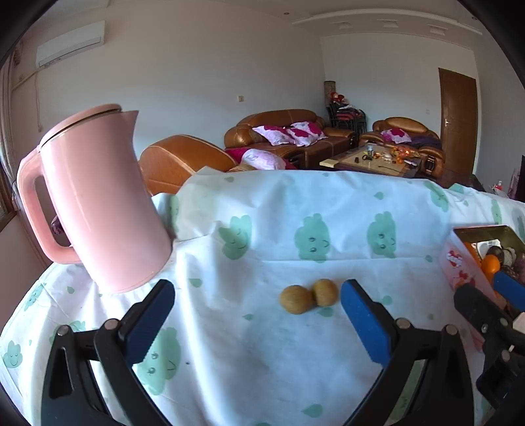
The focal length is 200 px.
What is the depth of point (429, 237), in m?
0.20
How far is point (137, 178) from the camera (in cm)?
20.9
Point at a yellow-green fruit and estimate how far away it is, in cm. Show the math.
Location: (296, 299)
Edges: (280, 304), (312, 294)
Apparent size = √((312 − 280)² + (304 − 294)²) = 34 px
Physical size ≈ 2.8 cm
Distance = focal length × physical size ÷ apparent size = 200 × 2.8 ÷ 34 = 16.5 cm
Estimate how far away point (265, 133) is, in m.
2.21
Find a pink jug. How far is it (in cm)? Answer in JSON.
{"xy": [99, 132], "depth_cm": 14.1}
